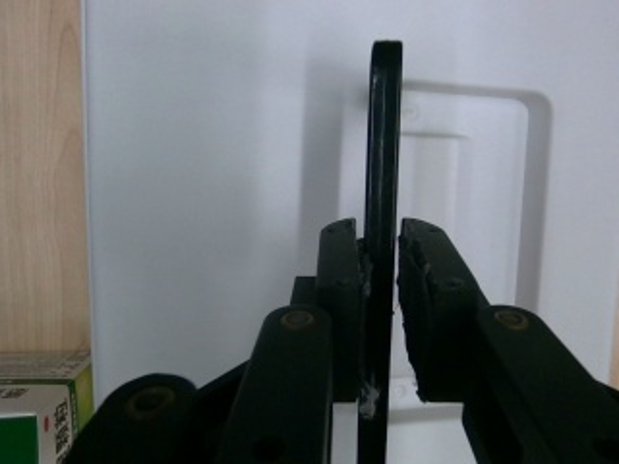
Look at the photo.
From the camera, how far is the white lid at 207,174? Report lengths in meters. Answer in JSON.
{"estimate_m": 0.148}

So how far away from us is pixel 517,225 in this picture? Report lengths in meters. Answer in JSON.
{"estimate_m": 0.160}

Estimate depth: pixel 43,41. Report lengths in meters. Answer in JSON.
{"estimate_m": 0.250}

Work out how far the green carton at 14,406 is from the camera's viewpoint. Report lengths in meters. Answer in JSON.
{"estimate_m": 0.204}

